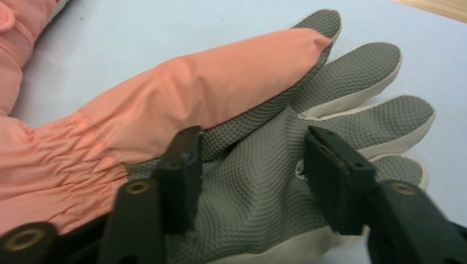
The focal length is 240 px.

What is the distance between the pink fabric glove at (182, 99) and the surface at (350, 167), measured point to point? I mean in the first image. 66 mm
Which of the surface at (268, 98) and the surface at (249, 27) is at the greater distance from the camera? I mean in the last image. the surface at (249, 27)
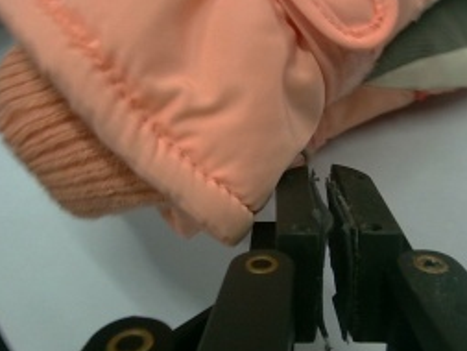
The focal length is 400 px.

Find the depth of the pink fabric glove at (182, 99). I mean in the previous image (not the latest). 97 mm
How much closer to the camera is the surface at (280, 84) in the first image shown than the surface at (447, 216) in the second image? 37 mm
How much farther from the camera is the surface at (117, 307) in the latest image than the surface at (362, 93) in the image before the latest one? 55 mm
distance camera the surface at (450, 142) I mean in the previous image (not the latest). 143 mm
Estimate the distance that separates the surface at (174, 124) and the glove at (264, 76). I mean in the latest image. 21 mm
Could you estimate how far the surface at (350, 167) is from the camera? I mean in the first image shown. 68 mm
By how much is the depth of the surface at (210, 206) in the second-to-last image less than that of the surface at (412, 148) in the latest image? 62 mm
